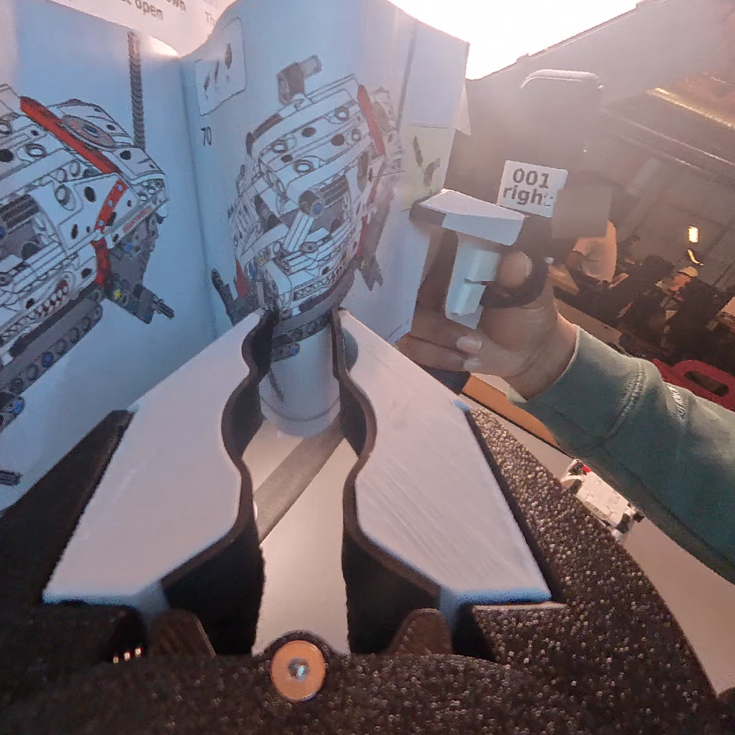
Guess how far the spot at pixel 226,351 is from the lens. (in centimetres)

11.0 cm

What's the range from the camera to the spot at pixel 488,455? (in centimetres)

8.9 cm

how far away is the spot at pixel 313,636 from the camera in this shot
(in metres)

0.302 m

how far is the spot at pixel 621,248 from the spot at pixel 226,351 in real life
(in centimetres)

549.0 cm

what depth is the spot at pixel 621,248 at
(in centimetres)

491.7 cm

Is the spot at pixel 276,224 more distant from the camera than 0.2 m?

no

